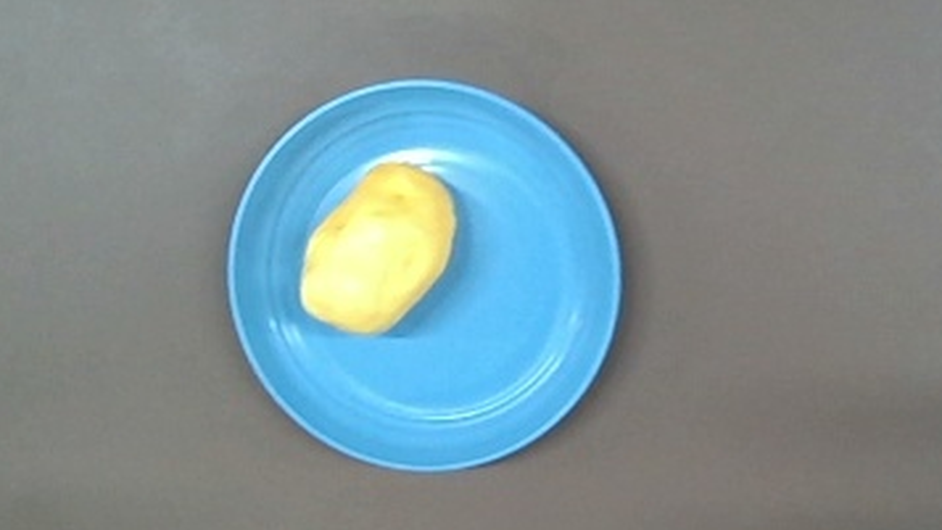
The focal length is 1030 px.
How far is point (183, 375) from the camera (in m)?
0.55
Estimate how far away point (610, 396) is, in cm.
54.7
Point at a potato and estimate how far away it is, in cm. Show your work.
Pixel: (381, 246)
Edges: (316, 319), (442, 184)
Apparent span = √((442 - 316)² + (319 - 184)²) = 185 px
Real span ≈ 9.0 cm
Distance from the camera = focal length · real span / apparent span = 1030 · 9.0 / 185 = 50.1 cm
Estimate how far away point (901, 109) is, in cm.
52.1
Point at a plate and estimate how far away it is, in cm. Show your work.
Pixel: (492, 359)
Edges: (228, 276), (621, 276)
Apparent span = 621 - 228 = 393 px
Real span ≈ 20.2 cm
Distance from the camera = focal length · real span / apparent span = 1030 · 20.2 / 393 = 52.9 cm
